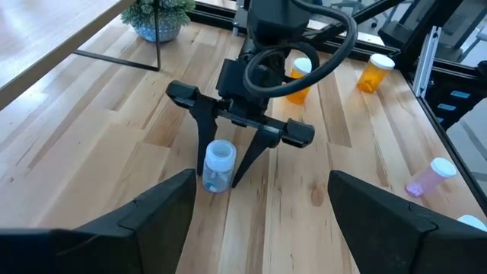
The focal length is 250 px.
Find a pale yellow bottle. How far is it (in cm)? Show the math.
Location: (381, 64)
Edge pixels: (365, 68), (383, 78)
Span in pixels = √((383 - 365)² + (78 - 68)²) = 21 px
Real span ≈ 4.0 cm
Depth = focal length × real span / span in pixels = 250 × 4.0 / 21 = 47.6 cm
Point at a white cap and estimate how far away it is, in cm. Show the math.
Location: (221, 156)
Edge pixels: (205, 156), (236, 156)
Span in pixels = 236 - 205 = 31 px
Real span ≈ 3.3 cm
Depth = focal length × real span / span in pixels = 250 × 3.3 / 31 = 26.6 cm
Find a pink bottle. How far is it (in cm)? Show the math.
Location: (440, 170)
Edge pixels: (408, 192), (450, 162)
Span in pixels = √((450 - 408)² + (192 - 162)²) = 52 px
Real span ≈ 6.6 cm
Depth = focal length × real span / span in pixels = 250 × 6.6 / 52 = 31.7 cm
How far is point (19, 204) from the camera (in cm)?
25.2
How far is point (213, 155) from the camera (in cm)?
26.2
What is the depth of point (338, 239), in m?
0.291
